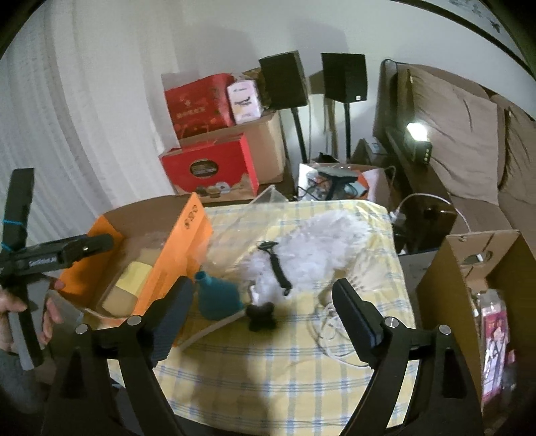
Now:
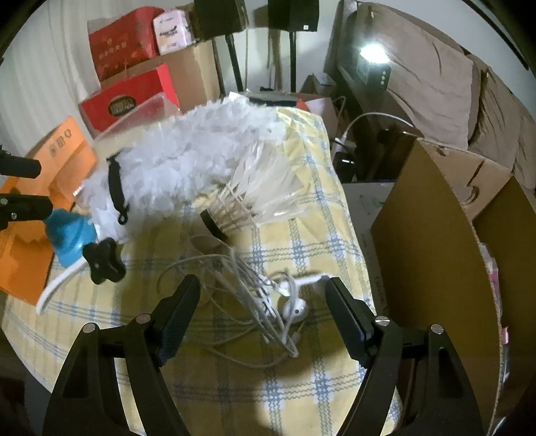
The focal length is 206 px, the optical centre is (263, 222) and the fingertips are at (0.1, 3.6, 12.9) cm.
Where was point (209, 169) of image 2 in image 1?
[334, 264]
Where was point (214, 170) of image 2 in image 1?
[337, 264]
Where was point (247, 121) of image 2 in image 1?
[352, 231]
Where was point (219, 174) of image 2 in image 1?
[339, 266]
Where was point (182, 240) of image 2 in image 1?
[314, 304]
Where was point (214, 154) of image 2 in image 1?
[337, 254]
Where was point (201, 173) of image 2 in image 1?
[330, 266]
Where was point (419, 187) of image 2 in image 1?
[446, 266]
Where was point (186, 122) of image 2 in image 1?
[315, 228]
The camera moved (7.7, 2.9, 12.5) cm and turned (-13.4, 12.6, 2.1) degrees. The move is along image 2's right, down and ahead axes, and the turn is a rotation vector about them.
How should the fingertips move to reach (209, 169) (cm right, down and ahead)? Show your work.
In image 1: (334, 264)
Lens distortion: too large to triangulate
Estimated depth ≈ 14.4 cm
Right of the camera ≈ -3.9 cm
Down from the camera ≈ -3.8 cm
Offset = (right, down, depth) − fingertips = (-3.9, -3.8, 14.4) − (0.1, 3.6, 12.9) = (-4.0, -7.4, 1.5) cm
Between the fingers? no
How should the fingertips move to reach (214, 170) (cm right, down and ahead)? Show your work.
In image 1: (337, 264)
Lens distortion: too large to triangulate
Estimated depth ≈ 14.5 cm
Right of the camera ≈ -3.6 cm
Down from the camera ≈ -3.8 cm
Offset = (right, down, depth) − fingertips = (-3.6, -3.8, 14.5) − (0.1, 3.6, 12.9) = (-3.7, -7.4, 1.6) cm
Between the fingers? no
